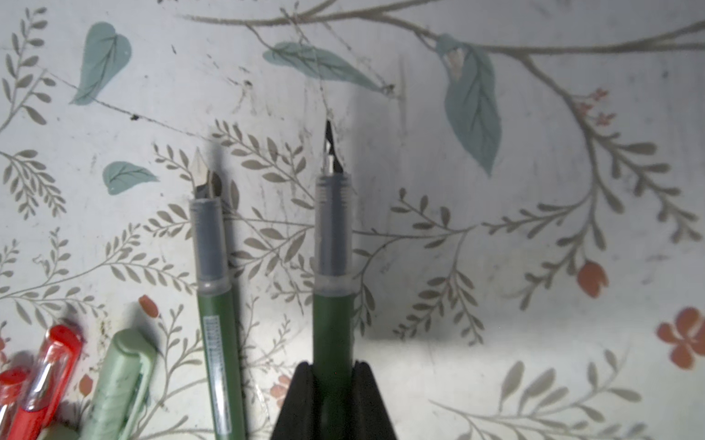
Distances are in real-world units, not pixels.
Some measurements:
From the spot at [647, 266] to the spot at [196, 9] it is 15.9 cm.
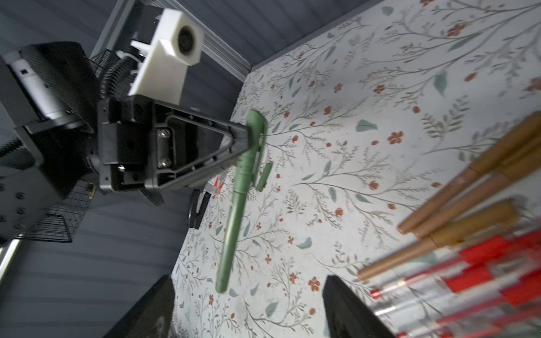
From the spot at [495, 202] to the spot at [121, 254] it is 72.6 cm.
